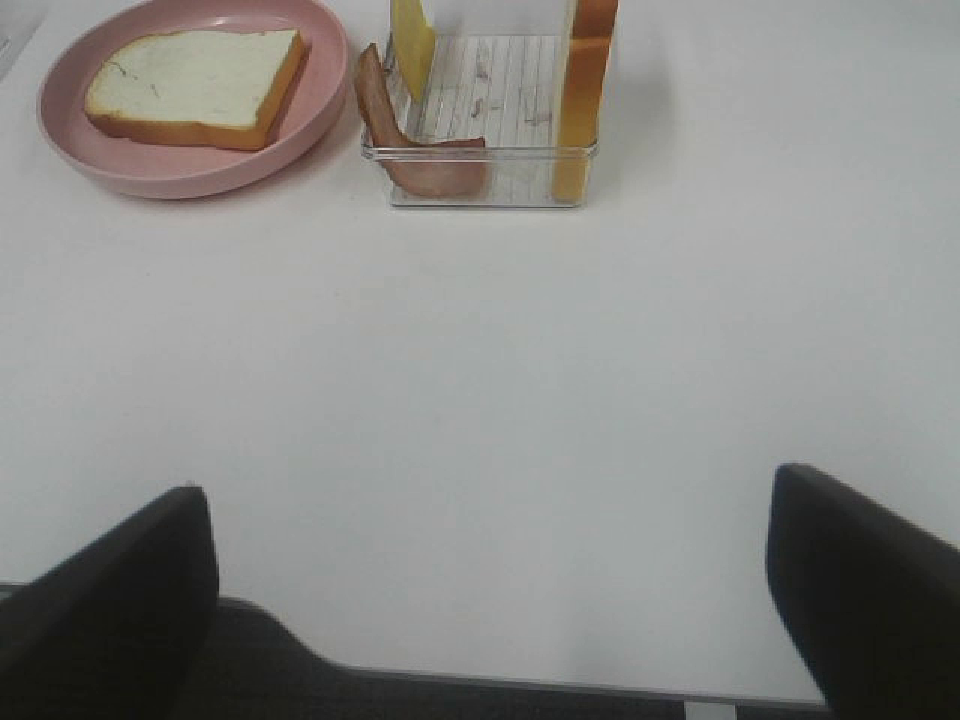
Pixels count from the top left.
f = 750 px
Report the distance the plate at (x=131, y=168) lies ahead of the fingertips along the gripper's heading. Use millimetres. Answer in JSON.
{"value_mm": 385}

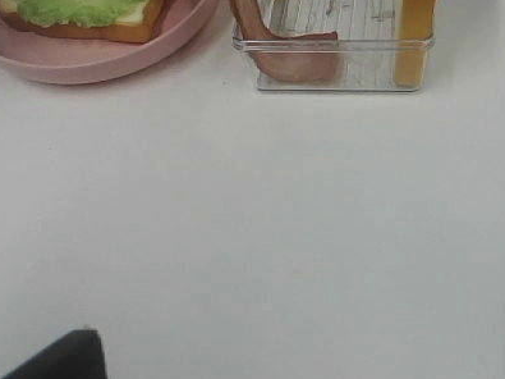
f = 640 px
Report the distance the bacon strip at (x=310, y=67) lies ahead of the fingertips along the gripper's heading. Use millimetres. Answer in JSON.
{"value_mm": 331}

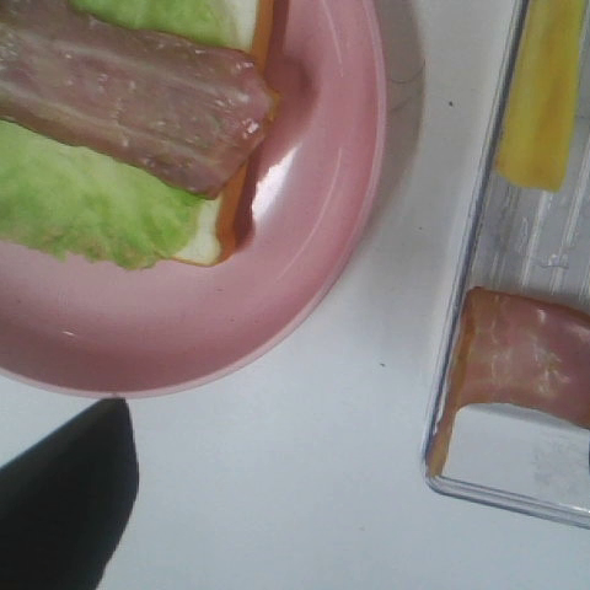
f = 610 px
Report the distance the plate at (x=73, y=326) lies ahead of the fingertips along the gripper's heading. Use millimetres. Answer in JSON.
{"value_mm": 115}

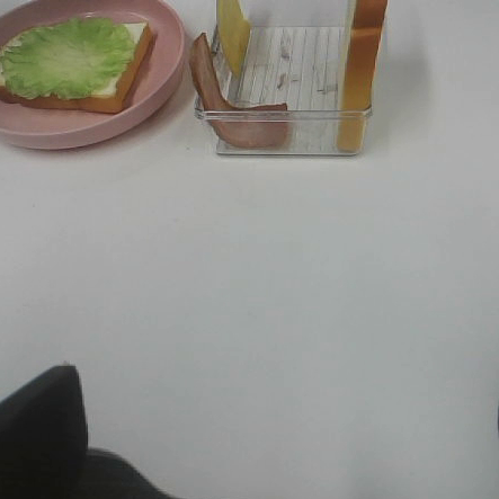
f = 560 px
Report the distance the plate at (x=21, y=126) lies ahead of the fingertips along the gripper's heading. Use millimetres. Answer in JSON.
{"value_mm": 385}

